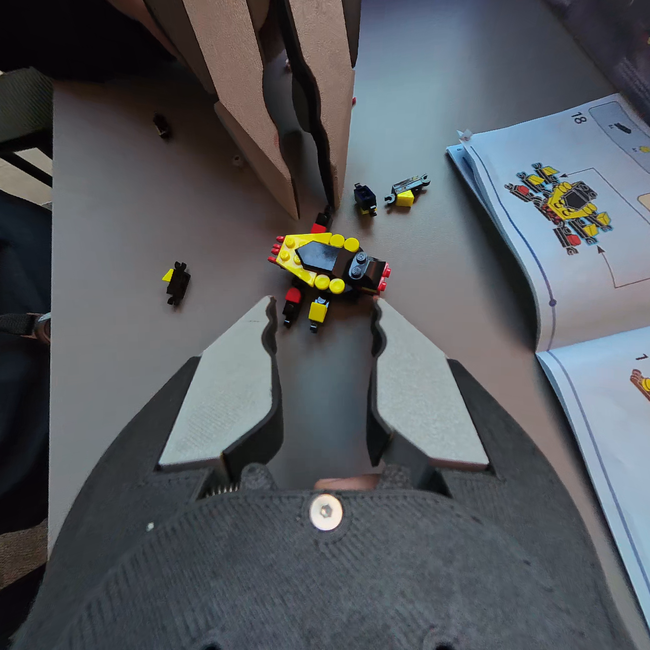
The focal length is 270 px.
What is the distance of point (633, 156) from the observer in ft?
0.470

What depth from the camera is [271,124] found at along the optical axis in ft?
0.430

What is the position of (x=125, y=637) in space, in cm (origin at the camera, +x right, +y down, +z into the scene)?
(-2.7, 4.2, 3.7)

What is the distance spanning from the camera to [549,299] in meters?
0.126

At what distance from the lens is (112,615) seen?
0.038 m

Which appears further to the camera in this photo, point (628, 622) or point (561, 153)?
point (561, 153)

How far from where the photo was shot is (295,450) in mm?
146

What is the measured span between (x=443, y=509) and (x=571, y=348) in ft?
0.433

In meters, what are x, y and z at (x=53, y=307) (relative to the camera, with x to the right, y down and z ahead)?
(-0.186, -0.012, 0.187)

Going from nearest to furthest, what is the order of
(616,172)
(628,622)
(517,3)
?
(628,622) → (616,172) → (517,3)

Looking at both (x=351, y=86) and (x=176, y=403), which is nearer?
(x=176, y=403)

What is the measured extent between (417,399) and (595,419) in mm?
111

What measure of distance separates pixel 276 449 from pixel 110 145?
262 millimetres

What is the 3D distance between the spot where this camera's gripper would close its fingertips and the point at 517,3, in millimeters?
236

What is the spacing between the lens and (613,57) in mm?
152

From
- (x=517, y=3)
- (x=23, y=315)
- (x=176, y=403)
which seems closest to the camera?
(x=176, y=403)

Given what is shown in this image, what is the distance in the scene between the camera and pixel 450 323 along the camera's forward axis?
5.80 inches

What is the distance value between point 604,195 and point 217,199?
0.219m

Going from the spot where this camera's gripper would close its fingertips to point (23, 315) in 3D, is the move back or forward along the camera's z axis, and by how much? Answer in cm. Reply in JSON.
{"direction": "forward", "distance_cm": 5.4}

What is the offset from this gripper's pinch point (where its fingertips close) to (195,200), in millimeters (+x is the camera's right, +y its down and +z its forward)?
(-88, -71, 34)

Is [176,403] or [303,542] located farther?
[176,403]

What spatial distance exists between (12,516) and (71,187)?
11.42 inches

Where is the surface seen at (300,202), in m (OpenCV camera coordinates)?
(-0.015, -0.078, 0.174)

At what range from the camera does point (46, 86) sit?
29.6 cm

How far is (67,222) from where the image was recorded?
0.199 m

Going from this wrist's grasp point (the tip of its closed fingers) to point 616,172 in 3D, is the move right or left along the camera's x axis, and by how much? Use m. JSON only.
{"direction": "right", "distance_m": 0.151}

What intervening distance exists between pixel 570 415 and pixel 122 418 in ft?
0.783
